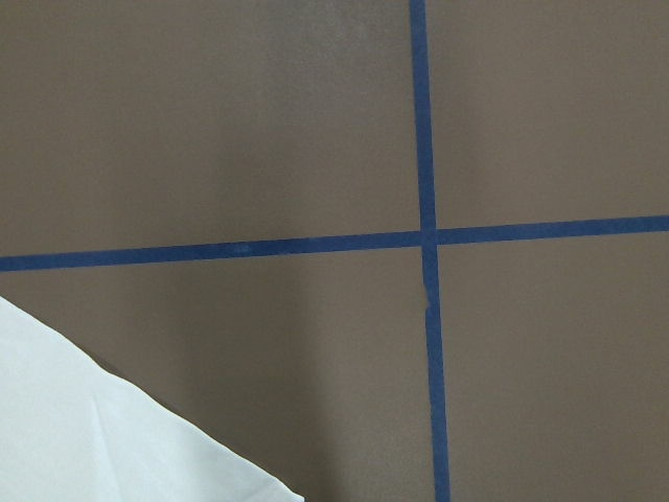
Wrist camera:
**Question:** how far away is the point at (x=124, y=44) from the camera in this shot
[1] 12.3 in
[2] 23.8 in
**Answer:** [1]

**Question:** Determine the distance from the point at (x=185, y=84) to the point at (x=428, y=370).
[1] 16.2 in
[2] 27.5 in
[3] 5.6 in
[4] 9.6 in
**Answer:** [4]

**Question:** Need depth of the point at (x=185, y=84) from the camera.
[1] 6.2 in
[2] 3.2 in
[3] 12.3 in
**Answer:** [3]

